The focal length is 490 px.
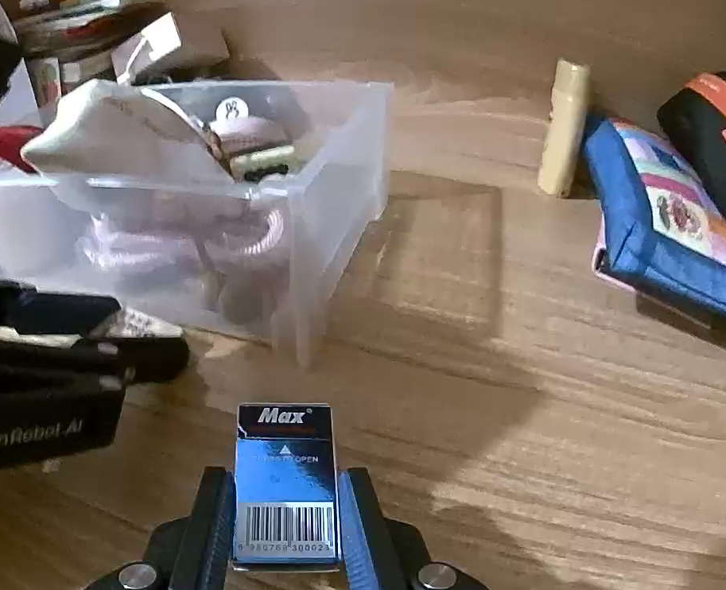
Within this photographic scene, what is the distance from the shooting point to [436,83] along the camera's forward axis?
372 mm

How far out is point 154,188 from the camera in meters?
0.162

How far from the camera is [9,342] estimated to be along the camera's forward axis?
0.111m

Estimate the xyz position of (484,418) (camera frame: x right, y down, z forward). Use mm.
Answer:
(48, 46, 181)

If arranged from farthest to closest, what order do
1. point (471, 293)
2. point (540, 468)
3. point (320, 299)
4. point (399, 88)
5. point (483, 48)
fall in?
point (399, 88), point (483, 48), point (471, 293), point (320, 299), point (540, 468)

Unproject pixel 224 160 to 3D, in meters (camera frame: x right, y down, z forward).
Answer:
(-0.066, -0.068, 0.231)

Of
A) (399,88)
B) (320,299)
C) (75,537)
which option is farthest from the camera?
(399,88)

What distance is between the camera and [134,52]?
0.336 m

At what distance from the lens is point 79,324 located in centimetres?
18.7

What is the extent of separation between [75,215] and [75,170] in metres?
0.024

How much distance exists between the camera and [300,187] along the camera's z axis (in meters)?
0.150

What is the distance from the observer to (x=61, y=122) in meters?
0.167

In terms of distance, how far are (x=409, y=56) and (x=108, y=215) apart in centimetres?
28.4

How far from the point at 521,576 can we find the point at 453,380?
8.5 cm

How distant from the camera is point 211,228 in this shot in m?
0.169

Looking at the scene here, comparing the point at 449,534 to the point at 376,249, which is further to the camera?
the point at 376,249

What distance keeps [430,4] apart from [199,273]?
293 millimetres

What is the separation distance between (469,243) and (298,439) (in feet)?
0.618

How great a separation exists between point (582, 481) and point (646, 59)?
12.77 inches

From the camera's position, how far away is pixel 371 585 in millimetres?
73

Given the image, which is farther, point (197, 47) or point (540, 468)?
point (197, 47)

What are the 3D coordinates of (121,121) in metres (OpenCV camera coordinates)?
(-0.102, -0.080, 0.189)
